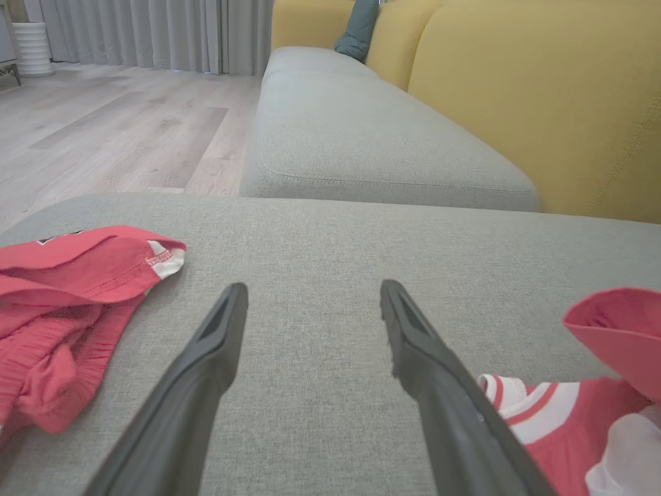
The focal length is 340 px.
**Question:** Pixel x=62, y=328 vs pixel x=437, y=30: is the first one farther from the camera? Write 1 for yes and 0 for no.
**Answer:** 0

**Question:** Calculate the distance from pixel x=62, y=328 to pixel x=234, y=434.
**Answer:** It comes to 0.110 m.

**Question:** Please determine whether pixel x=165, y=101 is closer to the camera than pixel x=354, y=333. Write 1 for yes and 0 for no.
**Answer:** 0

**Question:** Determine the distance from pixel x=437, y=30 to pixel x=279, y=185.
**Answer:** It comes to 1.079 m.

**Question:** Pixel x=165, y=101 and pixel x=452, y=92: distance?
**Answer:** Somewhere around 1.881 m.

